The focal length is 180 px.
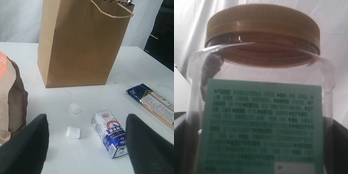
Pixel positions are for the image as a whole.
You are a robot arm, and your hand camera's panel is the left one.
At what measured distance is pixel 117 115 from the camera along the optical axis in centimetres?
50.9

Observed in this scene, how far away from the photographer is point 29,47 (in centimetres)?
73.0

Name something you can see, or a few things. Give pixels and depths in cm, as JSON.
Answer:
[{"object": "blue-white carton", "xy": [111, 134], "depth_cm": 39.4}]

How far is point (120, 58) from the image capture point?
33.54 inches

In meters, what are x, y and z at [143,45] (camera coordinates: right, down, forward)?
(0.356, -0.263, 1.126)

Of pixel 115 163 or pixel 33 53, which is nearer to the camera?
pixel 115 163

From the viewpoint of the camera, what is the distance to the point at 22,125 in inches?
15.17

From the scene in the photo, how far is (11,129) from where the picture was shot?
0.352 meters

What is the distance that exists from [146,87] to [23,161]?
0.593 meters

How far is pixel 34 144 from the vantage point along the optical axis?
0.093 m

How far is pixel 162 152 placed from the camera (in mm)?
75

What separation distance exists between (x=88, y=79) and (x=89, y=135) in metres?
0.200

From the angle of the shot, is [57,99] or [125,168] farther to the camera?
[57,99]

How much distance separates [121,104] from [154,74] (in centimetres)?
32.3

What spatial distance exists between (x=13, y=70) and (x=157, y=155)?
26.1 cm

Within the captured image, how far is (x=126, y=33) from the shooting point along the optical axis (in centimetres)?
102.3

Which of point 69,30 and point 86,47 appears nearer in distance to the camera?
point 69,30

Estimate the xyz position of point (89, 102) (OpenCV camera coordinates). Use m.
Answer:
(0.006, 0.047, 0.530)
